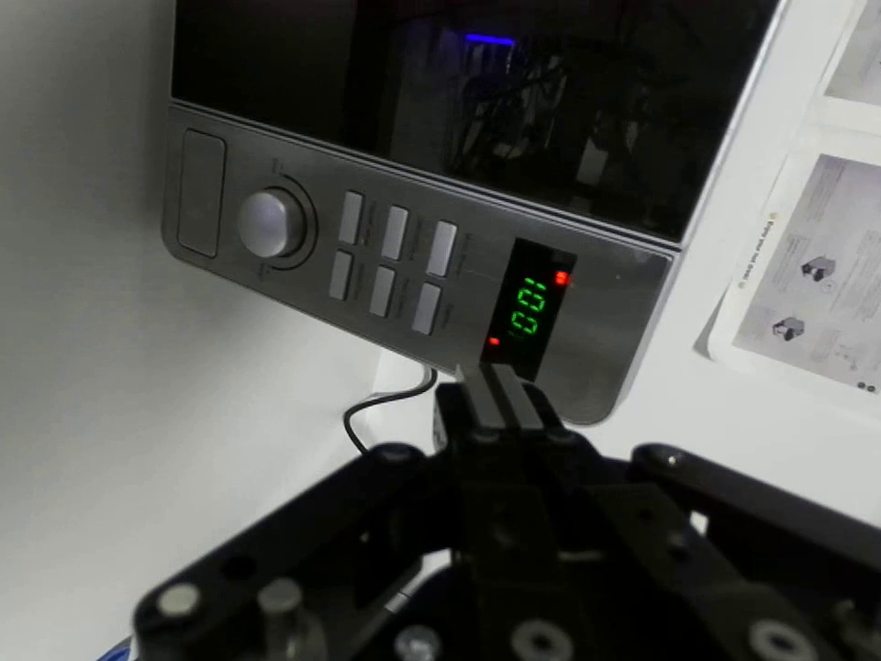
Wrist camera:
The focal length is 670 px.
Give your best guess for how wide the round knob is.
[a] 1.1 cm
[b] 3.4 cm
[c] 5.9 cm
[d] 1.9 cm
=> b
Give me the range from the camera to the lit green display.
[a] 26.8 cm
[b] 16.8 cm
[c] 42.7 cm
[d] 10.5 cm
=> a
the depth at the dark door?
[a] 50.1 cm
[b] 13.1 cm
[c] 6.7 cm
[d] 25.6 cm
=> d
How far into the scene is the round knob, counting from the camera?
[a] 186.0 cm
[b] 102.1 cm
[c] 30.8 cm
[d] 56.1 cm
=> c
